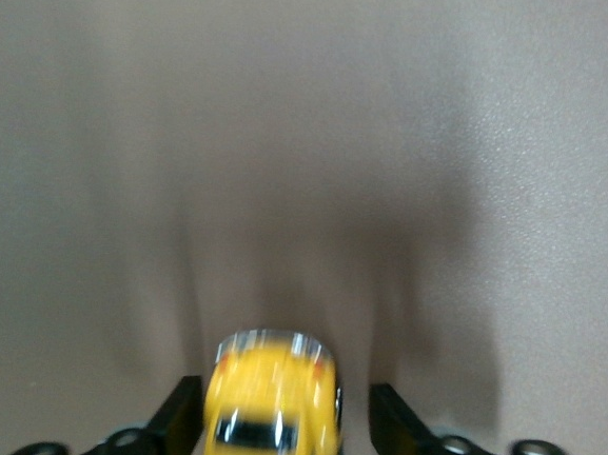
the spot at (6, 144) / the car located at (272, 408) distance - 14.7 cm.
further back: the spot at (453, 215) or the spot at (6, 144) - The spot at (6, 144).
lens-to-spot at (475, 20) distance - 12.4 cm.
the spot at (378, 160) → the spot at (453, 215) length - 3.0 cm.
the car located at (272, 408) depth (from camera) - 12.1 cm.
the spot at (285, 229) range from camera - 14.4 cm.
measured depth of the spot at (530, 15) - 12.1 cm.
